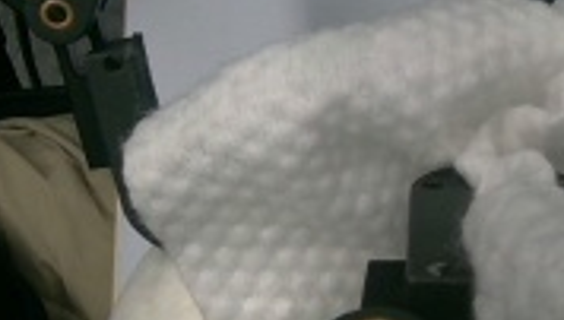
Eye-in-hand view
Input: Is it the case that the white textured wipe at (388, 172) lies farther from the camera than point (305, 4)?
a) No
b) Yes
Output: a
Input: What distance separates point (511, 194) from the camera?
a) 152 mm
b) 81 mm
Output: b
Input: What's the range from the camera to point (410, 74)?
a) 26 mm
b) 165 mm
c) 48 mm
d) 89 mm
Output: d
Input: What's the range from the camera to point (109, 223)?
a) 791 mm
b) 1550 mm
c) 404 mm
d) 206 mm
Output: c
Input: When you look at this photo, can you tell me which of the two, point (194, 74) or point (289, 232), is positioned farther away from the camera that took it?
a) point (194, 74)
b) point (289, 232)
Output: a
Input: Judging from the image, how far is the white textured wipe at (388, 172) from point (305, 166)?
Output: 11 mm
